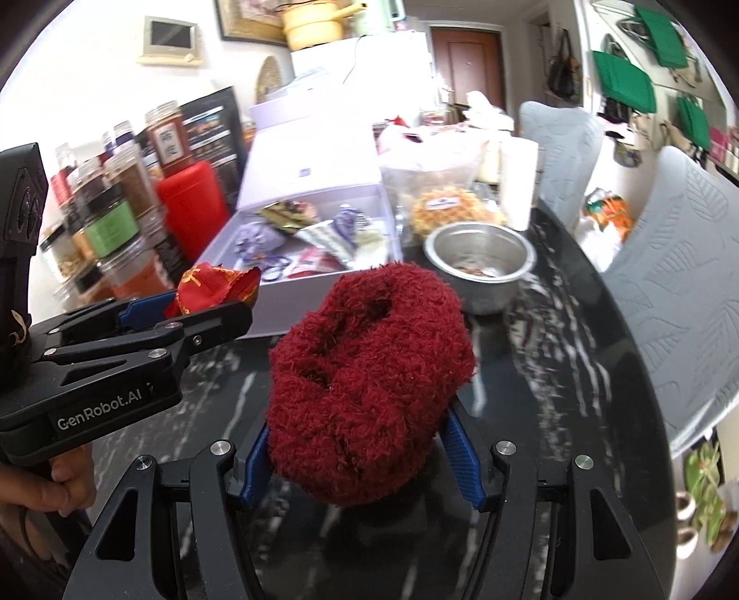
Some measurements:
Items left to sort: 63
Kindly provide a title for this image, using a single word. Grippers
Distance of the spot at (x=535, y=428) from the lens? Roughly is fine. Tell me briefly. 0.16 m or so.
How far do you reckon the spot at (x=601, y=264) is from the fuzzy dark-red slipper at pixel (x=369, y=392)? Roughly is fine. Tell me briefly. I'd say 1.81 m.
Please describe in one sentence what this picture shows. A black gripper holds a fuzzy dark-red item above a dark marbled table, with a second gripper holding a shiny red packet and an open pale box, jars and a metal bowl behind them.
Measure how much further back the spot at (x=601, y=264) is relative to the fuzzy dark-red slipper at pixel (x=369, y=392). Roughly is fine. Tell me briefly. My estimate is 1.13 m.
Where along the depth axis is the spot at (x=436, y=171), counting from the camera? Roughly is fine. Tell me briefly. Approximately 0.32 m.
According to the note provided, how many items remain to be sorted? There are 63 items left to sort.
